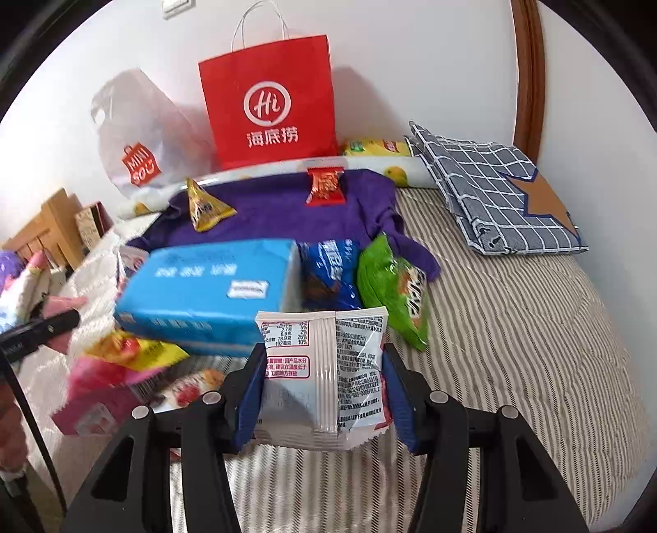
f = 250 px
Question: Of the dark blue packet @ column 328, row 279 and the white plastic bag @ column 139, row 135, is the latter farther from the camera? Reply YES or NO.
Answer: YES

Question: Checking: how far is the blue tissue pack @ column 209, row 295 from my camera right now?
Answer: 160 millimeters

Question: Okay, the green packet @ column 393, row 291 versus the yellow triangle snack @ column 205, row 209: which one's closer to the camera?
Answer: the green packet

Question: Along the viewing direction, how far away is the small red snack @ column 325, row 187?
Answer: 346 millimeters

Question: Camera distance of the purple towel @ column 279, row 213?
Answer: 342 millimeters

Question: The small red snack @ column 325, row 187 from the yellow triangle snack @ column 205, row 209, distance?
Answer: 178 millimeters

Question: Is the white snack packet @ column 324, row 369 nearer the camera than the point at column 132, row 280, or is it the reverse?
Answer: the white snack packet @ column 324, row 369

